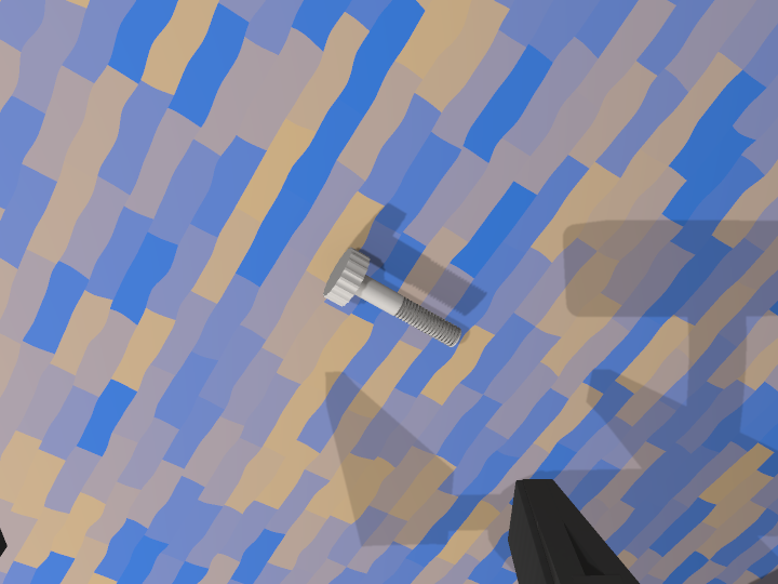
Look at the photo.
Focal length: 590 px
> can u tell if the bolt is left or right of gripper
right
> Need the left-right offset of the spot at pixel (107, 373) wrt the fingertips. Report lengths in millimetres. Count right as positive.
-82
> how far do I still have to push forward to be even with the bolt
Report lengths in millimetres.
111
